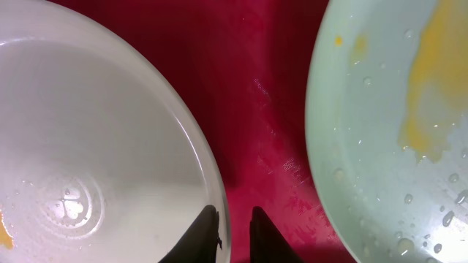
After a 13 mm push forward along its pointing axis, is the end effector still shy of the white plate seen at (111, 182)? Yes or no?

Yes

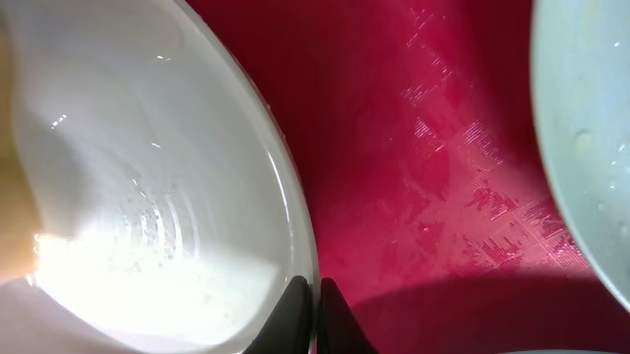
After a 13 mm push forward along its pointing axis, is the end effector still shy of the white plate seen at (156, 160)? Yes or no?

Yes

